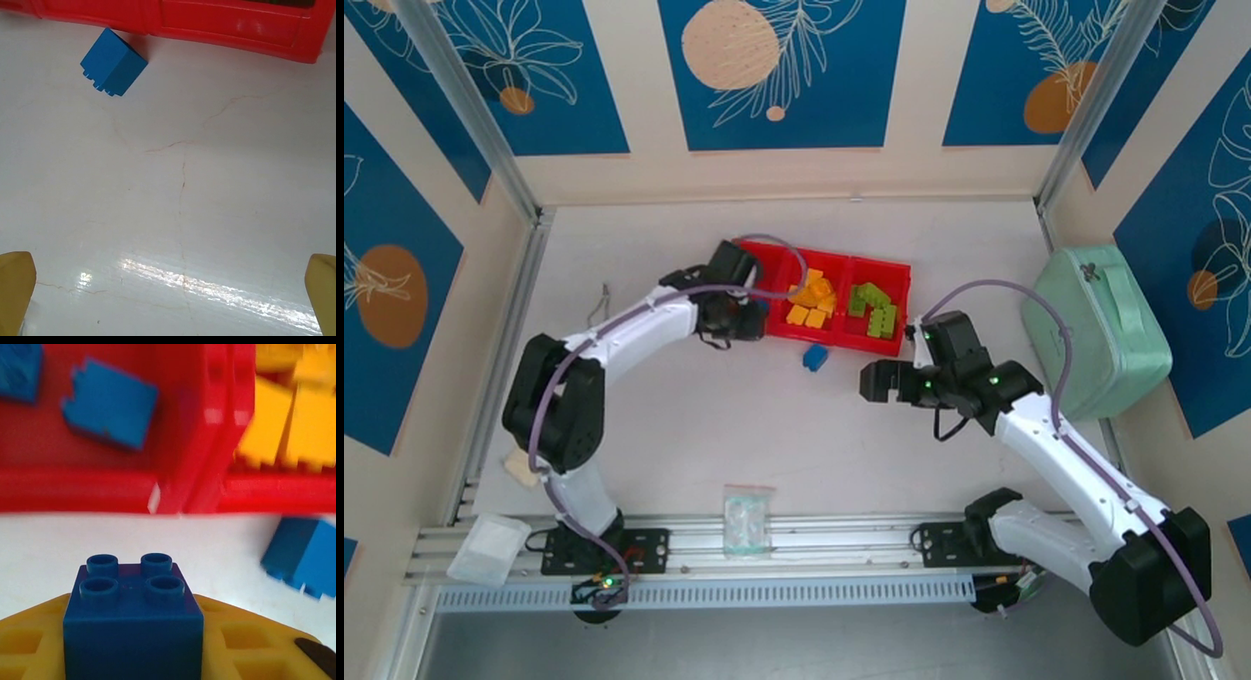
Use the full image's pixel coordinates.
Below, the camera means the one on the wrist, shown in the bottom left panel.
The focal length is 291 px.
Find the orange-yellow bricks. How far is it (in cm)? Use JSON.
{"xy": [294, 422], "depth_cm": 15.7}
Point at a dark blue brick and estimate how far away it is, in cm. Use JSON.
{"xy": [131, 617], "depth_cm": 6.2}
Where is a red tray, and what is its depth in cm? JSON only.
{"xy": [54, 484], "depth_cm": 13.1}
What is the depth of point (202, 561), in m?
0.19
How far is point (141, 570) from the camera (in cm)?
8.7
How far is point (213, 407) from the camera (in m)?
0.10
